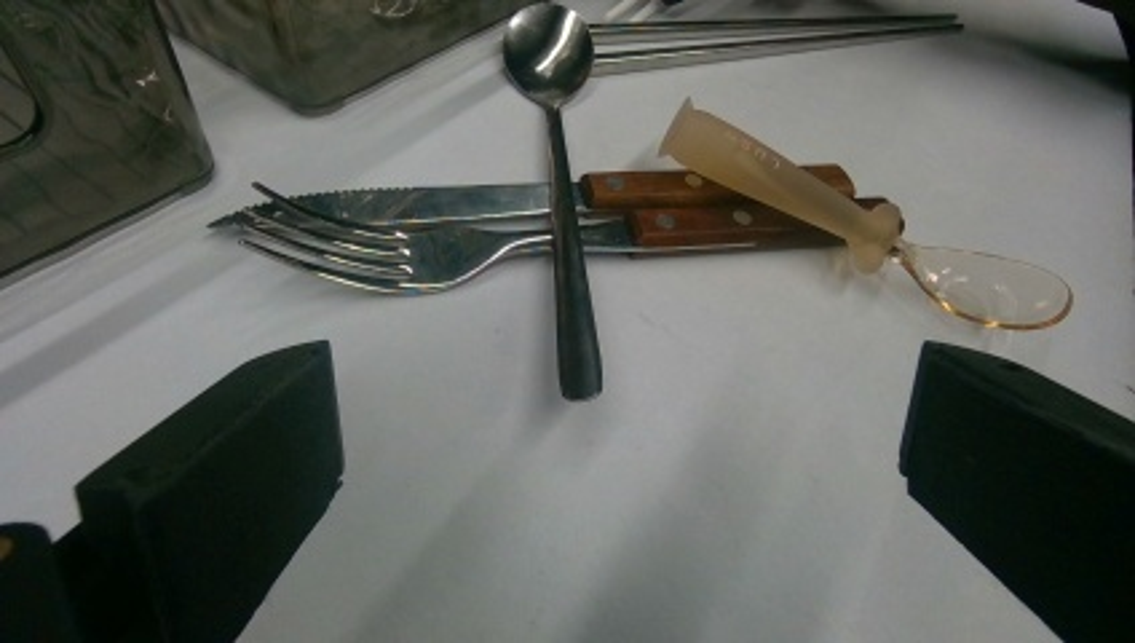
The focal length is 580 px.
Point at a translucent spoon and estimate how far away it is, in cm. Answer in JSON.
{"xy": [1002, 293], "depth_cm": 17.4}
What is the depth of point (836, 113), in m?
0.250
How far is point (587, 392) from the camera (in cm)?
13.2
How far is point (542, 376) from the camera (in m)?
0.151
